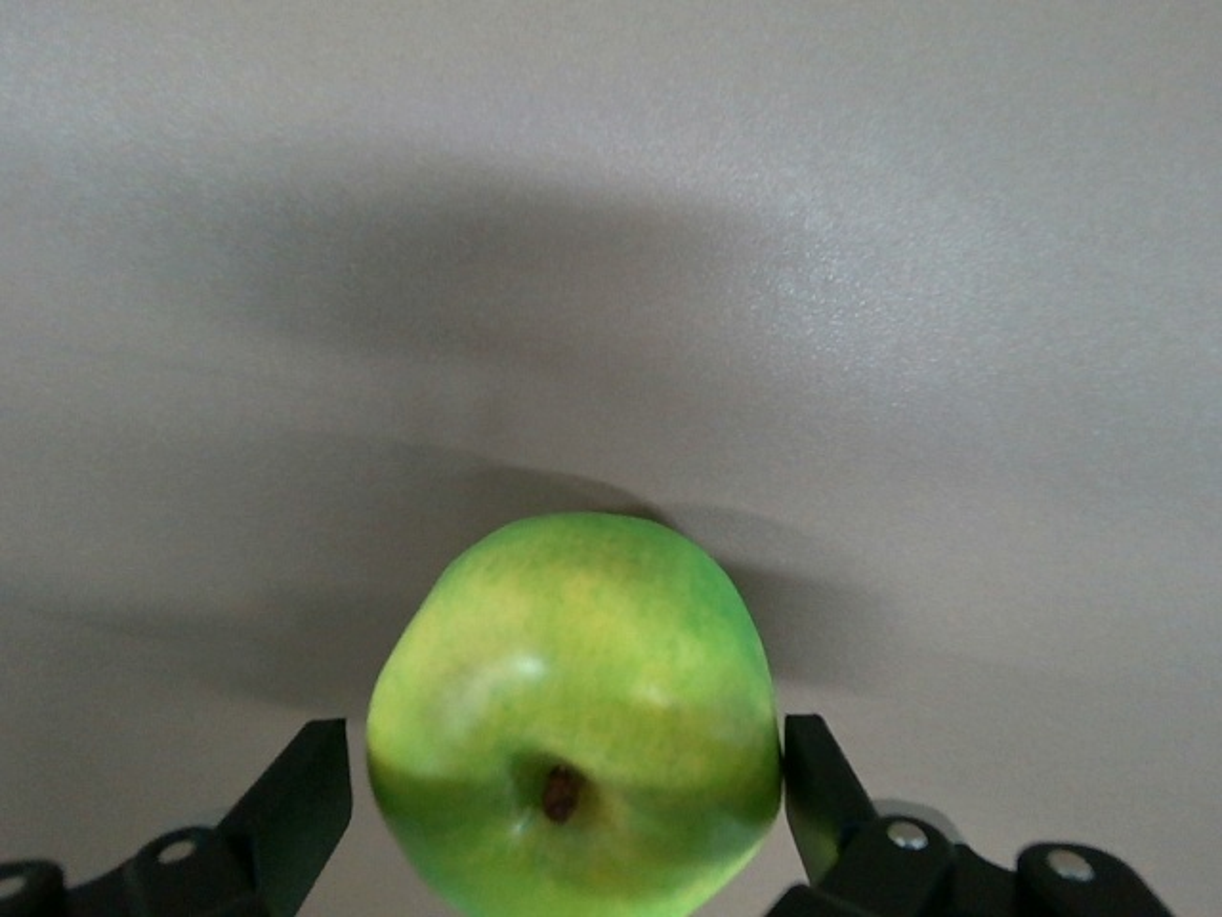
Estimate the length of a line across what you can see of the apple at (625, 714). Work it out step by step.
True size: about 7.3 cm
Endpoints: (369, 714), (776, 714)
Apparent size = 776 - 369 = 407 px
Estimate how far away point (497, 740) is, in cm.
12.0
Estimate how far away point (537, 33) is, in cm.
15.2
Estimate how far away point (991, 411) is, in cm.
16.9
